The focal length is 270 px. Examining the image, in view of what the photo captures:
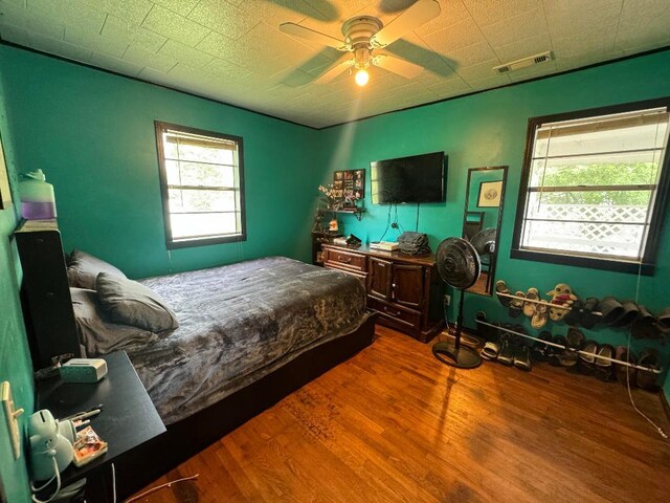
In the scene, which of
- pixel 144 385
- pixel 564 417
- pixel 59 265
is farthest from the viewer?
pixel 564 417

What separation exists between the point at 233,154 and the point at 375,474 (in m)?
3.51

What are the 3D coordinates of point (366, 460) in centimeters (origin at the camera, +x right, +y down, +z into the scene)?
(19, 123, 157)

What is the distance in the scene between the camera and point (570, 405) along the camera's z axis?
6.57 feet

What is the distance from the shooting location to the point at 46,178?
87.0 inches

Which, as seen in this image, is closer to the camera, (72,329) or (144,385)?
(72,329)

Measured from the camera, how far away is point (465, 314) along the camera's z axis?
3.09 metres

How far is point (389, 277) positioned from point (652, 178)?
2.29 metres

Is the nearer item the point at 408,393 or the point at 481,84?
the point at 408,393

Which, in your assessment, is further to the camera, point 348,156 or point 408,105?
point 348,156

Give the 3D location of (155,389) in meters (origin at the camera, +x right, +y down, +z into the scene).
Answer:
(-0.94, 0.72, 1.39)

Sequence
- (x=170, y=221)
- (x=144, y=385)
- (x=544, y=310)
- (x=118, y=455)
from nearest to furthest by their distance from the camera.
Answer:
(x=118, y=455)
(x=144, y=385)
(x=544, y=310)
(x=170, y=221)

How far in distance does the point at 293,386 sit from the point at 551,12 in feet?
9.93

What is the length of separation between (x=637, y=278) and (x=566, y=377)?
39.4 inches

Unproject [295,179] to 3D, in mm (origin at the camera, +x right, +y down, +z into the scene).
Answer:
(-611, -1116, 4133)

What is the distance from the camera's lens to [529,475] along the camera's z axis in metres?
1.50

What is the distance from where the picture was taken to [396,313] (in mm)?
3113

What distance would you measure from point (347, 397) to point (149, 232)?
2581 millimetres

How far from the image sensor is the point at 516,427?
1815 millimetres

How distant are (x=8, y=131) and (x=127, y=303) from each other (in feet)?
4.81

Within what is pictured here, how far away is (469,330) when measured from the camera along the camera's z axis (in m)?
3.07

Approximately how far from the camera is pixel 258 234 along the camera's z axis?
12.4 ft

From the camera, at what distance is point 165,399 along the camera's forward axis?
1.42 metres
